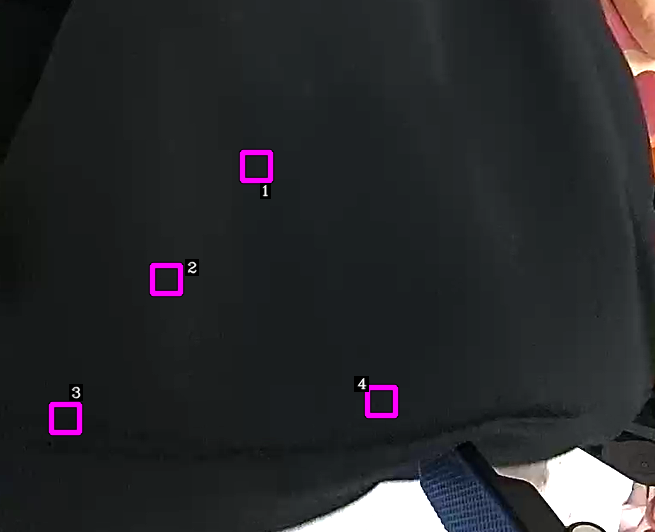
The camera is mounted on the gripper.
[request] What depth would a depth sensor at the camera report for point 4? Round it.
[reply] 8 cm
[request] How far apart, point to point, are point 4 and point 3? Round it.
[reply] 5 cm
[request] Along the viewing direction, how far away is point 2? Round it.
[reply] 7 cm
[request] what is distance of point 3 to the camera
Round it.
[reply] 7 cm
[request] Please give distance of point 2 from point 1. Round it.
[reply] 2 cm
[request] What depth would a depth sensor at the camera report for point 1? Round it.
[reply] 8 cm
